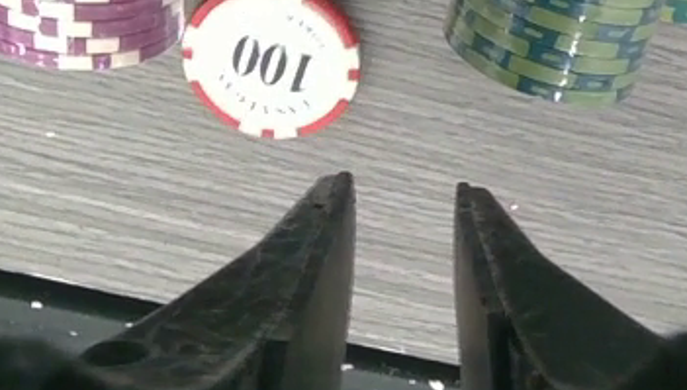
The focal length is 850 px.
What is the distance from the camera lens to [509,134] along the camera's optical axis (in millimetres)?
202

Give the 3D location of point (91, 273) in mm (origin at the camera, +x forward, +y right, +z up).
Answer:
(237, -67, -20)

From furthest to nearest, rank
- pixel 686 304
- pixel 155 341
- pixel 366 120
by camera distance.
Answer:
pixel 686 304 > pixel 366 120 > pixel 155 341

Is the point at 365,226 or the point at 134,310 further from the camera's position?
the point at 134,310

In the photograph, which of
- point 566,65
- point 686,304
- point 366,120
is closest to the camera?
point 566,65

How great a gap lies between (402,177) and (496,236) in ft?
0.324

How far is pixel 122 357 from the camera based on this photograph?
0.248ft

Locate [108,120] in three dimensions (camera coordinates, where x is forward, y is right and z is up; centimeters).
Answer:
(20.7, -5.6, 1.8)

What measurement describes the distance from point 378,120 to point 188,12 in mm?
50

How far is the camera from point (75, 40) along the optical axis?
152mm

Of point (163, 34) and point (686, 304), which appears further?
point (686, 304)

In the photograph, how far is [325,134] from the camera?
0.675ft

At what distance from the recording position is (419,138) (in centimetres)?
20.5

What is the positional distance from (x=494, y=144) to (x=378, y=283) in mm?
53

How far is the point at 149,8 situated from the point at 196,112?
0.052 metres

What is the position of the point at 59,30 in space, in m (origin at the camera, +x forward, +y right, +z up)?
(0.150, -0.049, 0.029)

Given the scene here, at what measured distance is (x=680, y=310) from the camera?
0.232 meters

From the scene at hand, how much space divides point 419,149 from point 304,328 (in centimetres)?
11.6

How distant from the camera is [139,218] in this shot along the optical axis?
0.225 metres

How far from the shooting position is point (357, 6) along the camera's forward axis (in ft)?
0.610

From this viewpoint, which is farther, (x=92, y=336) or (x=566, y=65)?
(x=92, y=336)

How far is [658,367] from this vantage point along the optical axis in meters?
0.041

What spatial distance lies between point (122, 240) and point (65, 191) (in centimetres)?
2.0
